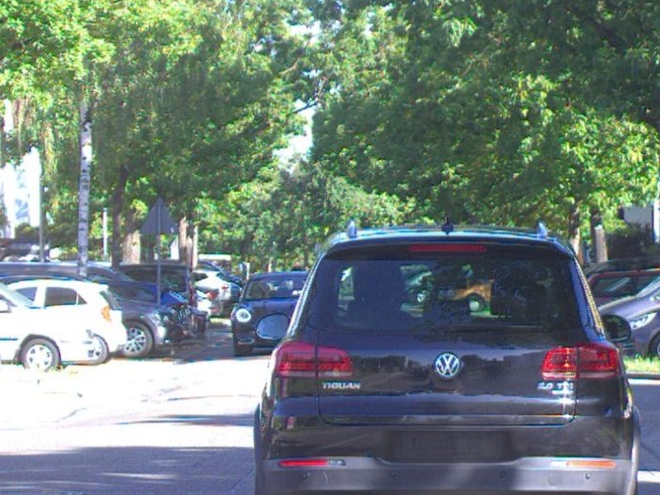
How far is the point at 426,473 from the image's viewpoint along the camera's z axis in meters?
14.2

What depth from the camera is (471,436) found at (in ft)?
46.9

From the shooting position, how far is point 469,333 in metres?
14.3

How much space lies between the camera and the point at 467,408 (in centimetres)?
1419

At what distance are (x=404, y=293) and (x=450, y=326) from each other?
26 cm

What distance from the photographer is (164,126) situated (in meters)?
67.4

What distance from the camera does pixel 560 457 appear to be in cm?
1427

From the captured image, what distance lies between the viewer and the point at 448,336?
14.3m

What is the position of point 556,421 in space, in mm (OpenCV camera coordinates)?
(1008, 772, 14283)

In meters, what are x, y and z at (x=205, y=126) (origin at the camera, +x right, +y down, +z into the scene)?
(-2.57, -2.50, 66.51)

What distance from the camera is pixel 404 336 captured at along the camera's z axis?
47.0ft

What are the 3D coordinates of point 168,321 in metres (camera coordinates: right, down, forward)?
(-3.08, 1.40, 61.32)

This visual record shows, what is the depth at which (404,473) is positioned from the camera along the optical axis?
14.2 m
